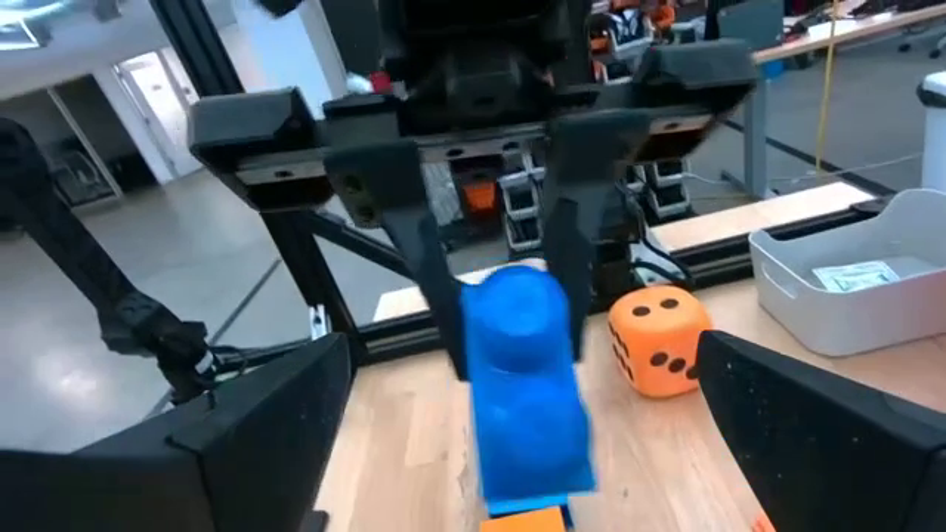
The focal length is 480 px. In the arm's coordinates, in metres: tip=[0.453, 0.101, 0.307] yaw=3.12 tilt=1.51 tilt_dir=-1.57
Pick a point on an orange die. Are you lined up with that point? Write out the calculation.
Orange die: at (654, 340)
Spot straight below the gripper: (547, 431)
Error right in the image ≈ 0.091 m
Error up in the image ≈ 0.274 m
Image right, in the arm's axes = (cos(yaw), sin(yaw)) = (cos(3.12), sin(3.12)) = (-1.000, 0.022)
Image up, in the arm's axes = (-sin(yaw), cos(yaw)) = (-0.022, -1.000)
Move = error right × image right + error up × image up = 0.091 × (-1.000, 0.022) + 0.274 × (-0.022, -1.000) = (-0.097, -0.272) m
New position = tip + move = (0.453, 0.101) + (-0.097, -0.272) = (0.356, -0.171) m
Distance to move = √((-0.097)² + (-0.272)²) = 0.289 m
Lined up (within 0.02 m)? 0.289 ≥ 0.02, so no
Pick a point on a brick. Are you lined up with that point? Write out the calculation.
Brick: at (521, 387)
Spot straight below the gripper: (547, 431)
Error right in the image ≈ -0.004 m
Error up in the image ≈ 0.010 m
Image right, in the arm's axes = (cos(yaw), sin(yaw)) = (cos(3.12), sin(3.12)) = (-1.000, 0.022)
Image up, in the arm's axes = (-sin(yaw), cos(yaw)) = (-0.022, -1.000)
Move = error right × image right + error up × image up = -0.004 × (-1.000, 0.022) + 0.010 × (-0.022, -1.000) = (0.004, -0.010) m
New position = tip + move = (0.453, 0.101) + (0.004, -0.010) = (0.457, 0.091) m
Distance to move = √(0.004² + (-0.010)²) = 0.011 m
Lined up (within 0.02 m)? 0.011 < 0.02, so yes
